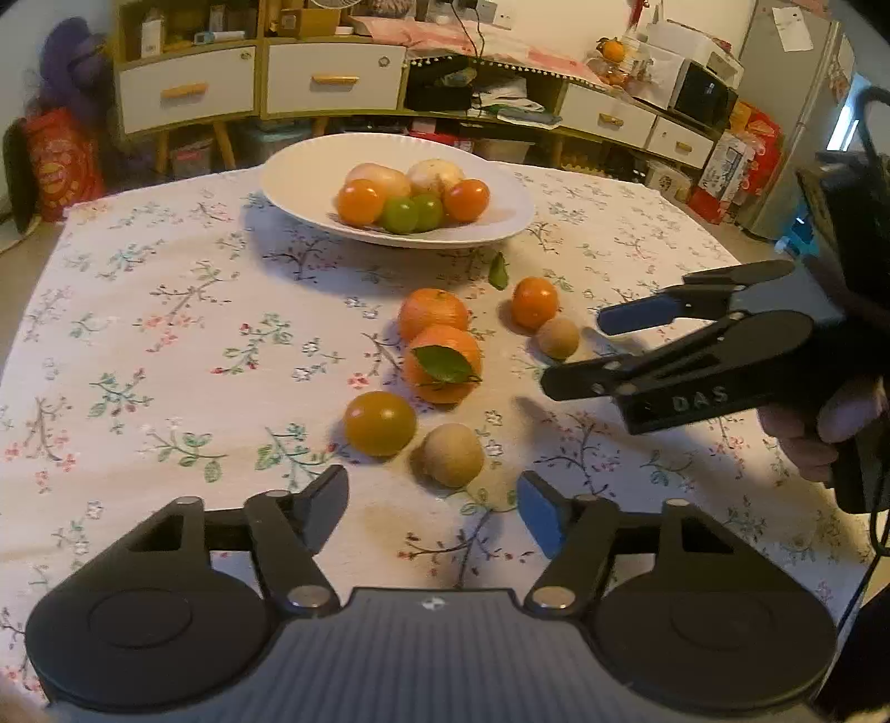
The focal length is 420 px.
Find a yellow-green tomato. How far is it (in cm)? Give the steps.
Location: (380, 423)
Edge pixels: (347, 407), (412, 440)
Apparent span = sqrt((412 - 347)^2 + (440 - 407)^2) = 73 px
Real span: about 3.1 cm
Distance = focal length * real span / apparent span = 420 * 3.1 / 73 = 17.8 cm
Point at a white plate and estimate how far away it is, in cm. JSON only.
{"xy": [312, 184], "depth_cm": 29.3}
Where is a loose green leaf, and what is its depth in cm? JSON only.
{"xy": [498, 271], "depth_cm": 29.2}
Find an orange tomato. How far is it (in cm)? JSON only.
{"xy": [534, 303], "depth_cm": 24.6}
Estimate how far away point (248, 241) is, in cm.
26.1
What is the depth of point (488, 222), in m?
0.291
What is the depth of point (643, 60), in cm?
112.4
